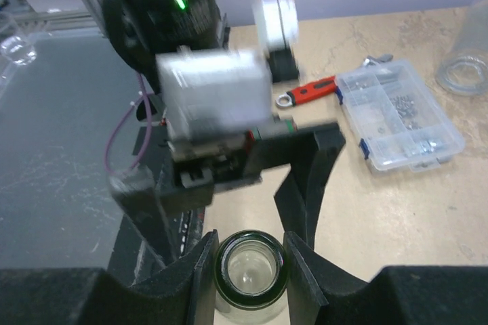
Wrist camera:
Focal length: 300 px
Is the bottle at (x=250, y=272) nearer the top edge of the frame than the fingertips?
no
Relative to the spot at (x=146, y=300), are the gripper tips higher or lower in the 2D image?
higher
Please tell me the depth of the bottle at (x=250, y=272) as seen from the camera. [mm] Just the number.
117
